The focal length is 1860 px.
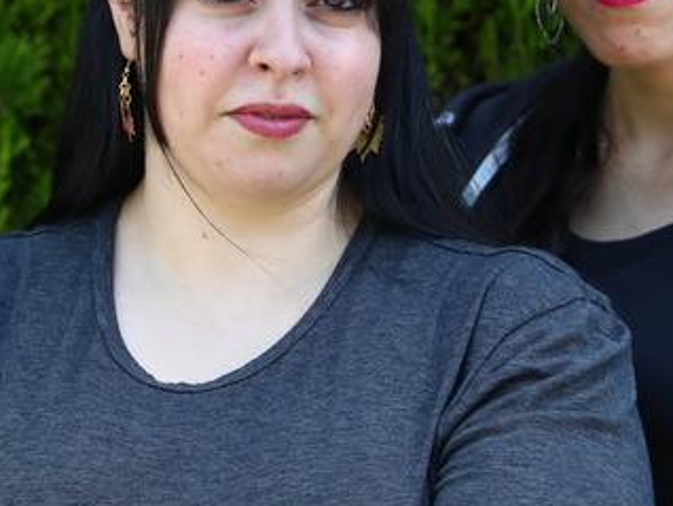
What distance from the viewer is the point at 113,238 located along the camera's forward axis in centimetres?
256

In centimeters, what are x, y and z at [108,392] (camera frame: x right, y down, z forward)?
(-28, 17, 234)

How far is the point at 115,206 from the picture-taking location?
2620mm

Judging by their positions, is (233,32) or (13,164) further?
(13,164)

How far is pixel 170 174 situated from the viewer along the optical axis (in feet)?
8.17

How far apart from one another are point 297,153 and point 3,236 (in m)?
0.48

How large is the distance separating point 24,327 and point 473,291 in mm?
581

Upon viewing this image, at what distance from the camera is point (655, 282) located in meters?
2.78

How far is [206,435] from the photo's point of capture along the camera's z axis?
7.50 ft

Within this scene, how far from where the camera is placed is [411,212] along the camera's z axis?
8.27 ft

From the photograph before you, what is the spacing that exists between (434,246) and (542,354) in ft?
0.87

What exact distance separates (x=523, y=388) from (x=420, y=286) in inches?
8.8

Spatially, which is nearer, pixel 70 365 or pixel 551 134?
pixel 70 365

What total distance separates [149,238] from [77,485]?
15.8 inches

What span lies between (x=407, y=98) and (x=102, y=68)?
0.42 metres

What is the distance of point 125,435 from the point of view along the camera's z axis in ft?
7.54

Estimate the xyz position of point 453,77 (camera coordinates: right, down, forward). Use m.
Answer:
(0.23, -0.34, 3.63)

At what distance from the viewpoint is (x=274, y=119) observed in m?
2.34

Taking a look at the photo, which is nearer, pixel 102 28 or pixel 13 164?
pixel 102 28

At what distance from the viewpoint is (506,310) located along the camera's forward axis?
2316 millimetres

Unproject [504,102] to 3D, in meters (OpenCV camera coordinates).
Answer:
(0.30, -0.27, 3.28)
